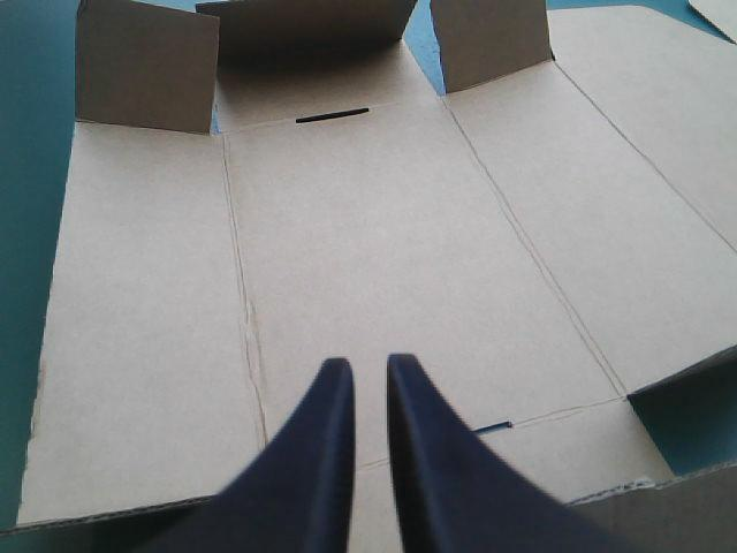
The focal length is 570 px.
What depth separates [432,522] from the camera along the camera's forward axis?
0.063 metres

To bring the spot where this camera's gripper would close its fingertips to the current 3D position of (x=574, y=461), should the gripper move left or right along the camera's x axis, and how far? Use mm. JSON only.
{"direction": "right", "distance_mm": 96}

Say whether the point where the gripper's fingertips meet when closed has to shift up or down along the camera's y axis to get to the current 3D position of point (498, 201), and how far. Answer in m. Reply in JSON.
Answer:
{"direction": "up", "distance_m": 0.064}

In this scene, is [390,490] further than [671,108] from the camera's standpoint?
No

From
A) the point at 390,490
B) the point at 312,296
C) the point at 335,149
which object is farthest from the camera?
the point at 335,149

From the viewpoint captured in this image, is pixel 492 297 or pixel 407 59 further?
pixel 407 59

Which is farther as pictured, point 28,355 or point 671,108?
point 671,108

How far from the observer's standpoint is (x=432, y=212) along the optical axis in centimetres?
38.5

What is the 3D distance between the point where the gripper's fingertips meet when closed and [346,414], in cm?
2.8

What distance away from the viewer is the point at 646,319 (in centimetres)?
32.2

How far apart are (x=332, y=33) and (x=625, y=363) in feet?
1.167

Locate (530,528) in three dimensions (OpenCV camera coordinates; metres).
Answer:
(0.018, 0.030, 0.061)

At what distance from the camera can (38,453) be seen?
9.97 inches

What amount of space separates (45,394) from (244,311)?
0.106m

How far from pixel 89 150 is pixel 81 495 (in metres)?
0.249

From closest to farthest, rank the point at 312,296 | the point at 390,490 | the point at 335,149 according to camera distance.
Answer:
1. the point at 390,490
2. the point at 312,296
3. the point at 335,149

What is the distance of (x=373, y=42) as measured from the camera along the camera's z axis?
1.733 ft

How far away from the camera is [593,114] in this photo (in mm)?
454

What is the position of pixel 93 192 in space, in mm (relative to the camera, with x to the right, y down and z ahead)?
(-179, -36, 380)

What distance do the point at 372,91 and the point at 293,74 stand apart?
7.6cm

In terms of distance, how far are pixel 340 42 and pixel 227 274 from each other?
0.266 m

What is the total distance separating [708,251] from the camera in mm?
355

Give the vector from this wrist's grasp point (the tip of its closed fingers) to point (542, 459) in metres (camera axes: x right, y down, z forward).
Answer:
(0.082, 0.068, 0.150)

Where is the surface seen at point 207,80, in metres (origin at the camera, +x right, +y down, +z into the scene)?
(-0.117, -0.126, 0.428)

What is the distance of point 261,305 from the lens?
1.101ft

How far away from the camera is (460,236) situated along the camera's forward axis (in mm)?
369

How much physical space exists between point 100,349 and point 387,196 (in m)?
0.203
